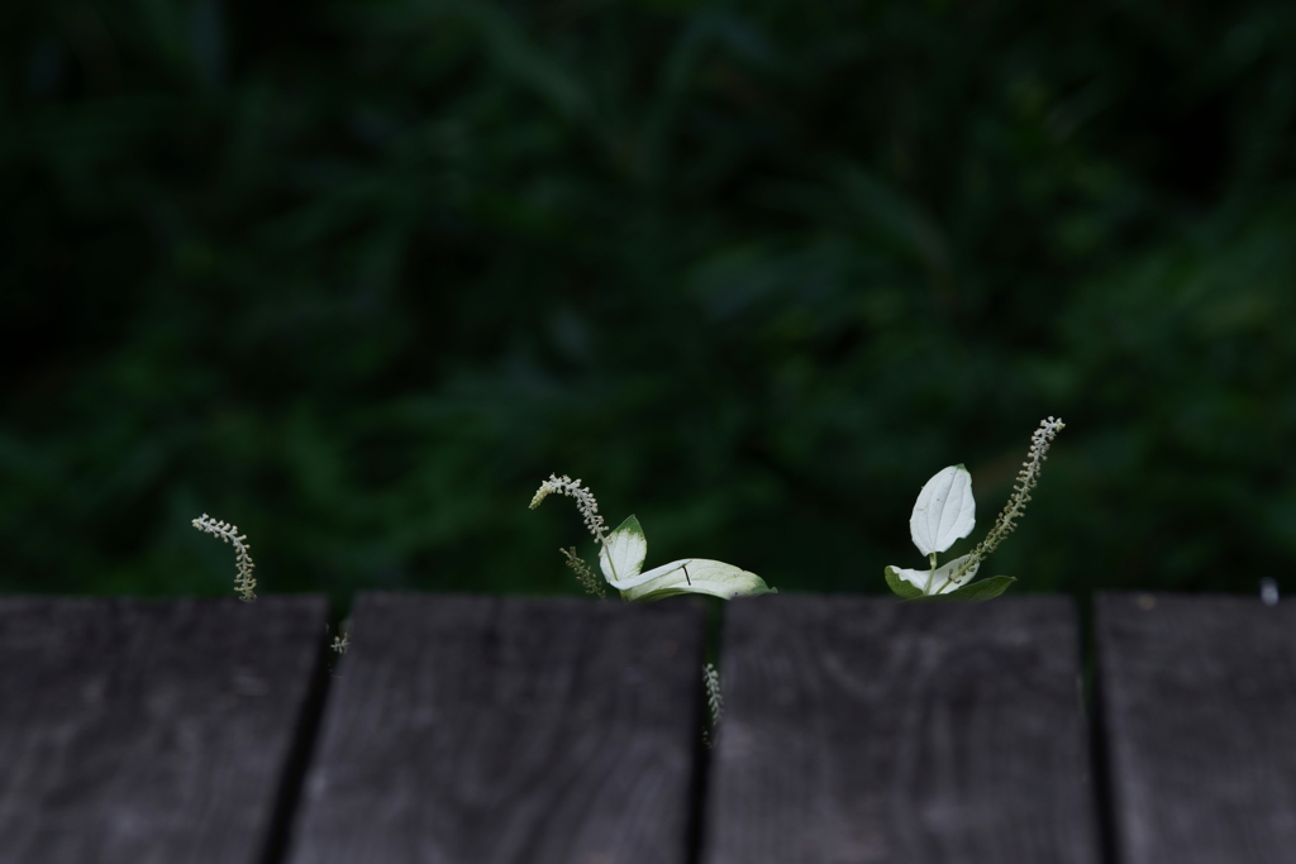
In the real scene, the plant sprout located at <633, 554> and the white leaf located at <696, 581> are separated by 4 cm, point to point.
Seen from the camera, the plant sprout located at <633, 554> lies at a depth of 96 cm.
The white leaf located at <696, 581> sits 95 cm from the camera.
